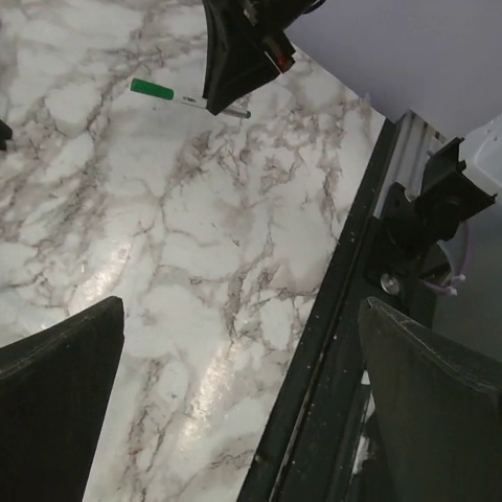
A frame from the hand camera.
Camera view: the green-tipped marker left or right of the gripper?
left
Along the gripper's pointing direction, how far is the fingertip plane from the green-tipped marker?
28.3 centimeters
